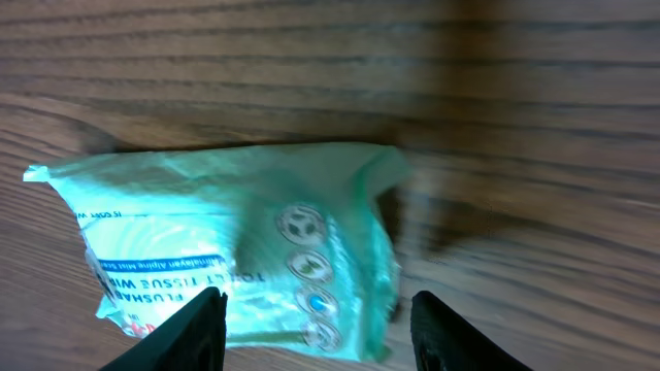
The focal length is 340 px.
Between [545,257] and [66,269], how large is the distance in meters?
0.218

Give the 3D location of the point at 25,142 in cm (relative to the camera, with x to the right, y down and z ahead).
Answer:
(-12.7, -1.7, 13.9)

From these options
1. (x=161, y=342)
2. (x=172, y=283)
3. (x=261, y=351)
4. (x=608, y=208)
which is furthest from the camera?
(x=261, y=351)

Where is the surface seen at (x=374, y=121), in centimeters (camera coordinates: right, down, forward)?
(1.3, -1.7, 9.2)

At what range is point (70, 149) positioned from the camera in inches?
5.26

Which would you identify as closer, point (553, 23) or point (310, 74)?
point (553, 23)

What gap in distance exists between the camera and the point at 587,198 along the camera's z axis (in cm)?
8.4

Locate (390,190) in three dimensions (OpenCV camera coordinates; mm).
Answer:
(19, 2, 100)

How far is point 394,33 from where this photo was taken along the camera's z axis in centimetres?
8.1

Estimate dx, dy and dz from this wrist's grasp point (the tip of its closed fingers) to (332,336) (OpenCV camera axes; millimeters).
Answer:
(2, 14, 12)

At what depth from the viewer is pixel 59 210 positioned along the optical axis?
15.4 centimetres

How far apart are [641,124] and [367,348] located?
0.310 feet

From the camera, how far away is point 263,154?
10.1 cm

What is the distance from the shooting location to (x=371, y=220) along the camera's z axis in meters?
0.093

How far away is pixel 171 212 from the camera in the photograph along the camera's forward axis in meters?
0.100

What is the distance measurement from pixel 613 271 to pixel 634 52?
0.058 metres

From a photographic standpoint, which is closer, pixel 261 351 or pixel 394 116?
pixel 394 116

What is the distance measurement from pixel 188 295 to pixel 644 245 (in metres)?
0.130

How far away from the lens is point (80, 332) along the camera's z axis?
0.674 feet

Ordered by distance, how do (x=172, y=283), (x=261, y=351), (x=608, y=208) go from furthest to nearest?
(x=261, y=351) > (x=172, y=283) > (x=608, y=208)

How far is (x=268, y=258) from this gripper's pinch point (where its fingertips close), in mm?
22

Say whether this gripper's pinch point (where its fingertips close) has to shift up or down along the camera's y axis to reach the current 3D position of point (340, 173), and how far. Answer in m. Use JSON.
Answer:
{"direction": "up", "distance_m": 0.038}

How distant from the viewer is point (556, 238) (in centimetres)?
9.1

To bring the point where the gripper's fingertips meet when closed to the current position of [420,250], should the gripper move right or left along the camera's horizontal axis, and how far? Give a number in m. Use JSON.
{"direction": "right", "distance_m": 0.030}

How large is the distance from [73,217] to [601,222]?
0.657ft

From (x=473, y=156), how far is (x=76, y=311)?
22.9cm
